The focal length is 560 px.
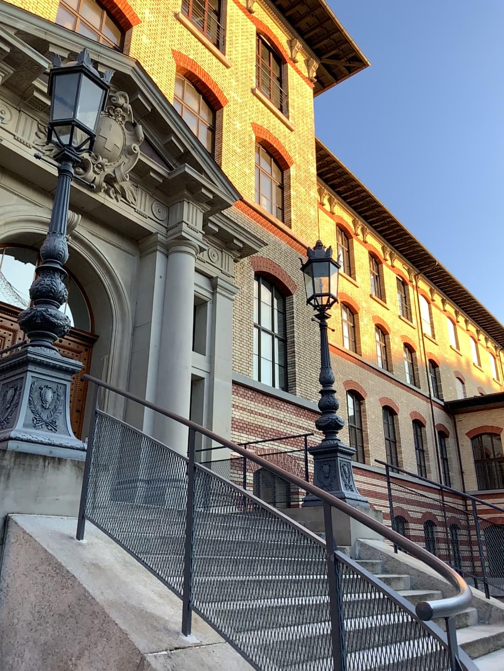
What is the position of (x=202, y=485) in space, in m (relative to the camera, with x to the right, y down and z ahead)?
(-0.24, 0.78, 2.79)

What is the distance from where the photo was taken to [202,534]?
8.91 ft

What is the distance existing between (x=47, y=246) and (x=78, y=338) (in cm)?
81

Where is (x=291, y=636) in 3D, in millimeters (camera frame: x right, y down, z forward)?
(154, 1179, 2129)

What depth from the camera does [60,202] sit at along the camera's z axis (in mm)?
4754

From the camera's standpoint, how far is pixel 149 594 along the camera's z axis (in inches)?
112

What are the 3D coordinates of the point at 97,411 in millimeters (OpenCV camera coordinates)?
(-1014, 548, 3676)

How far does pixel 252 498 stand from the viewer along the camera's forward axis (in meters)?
2.49

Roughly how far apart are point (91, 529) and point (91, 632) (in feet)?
2.86

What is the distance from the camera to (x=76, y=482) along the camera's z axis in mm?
3805

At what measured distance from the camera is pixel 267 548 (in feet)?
7.76

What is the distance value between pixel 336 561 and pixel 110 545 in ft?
5.77

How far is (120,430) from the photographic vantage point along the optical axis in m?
3.47

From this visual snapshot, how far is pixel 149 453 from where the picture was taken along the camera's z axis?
3174mm

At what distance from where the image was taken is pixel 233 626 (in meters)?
2.41
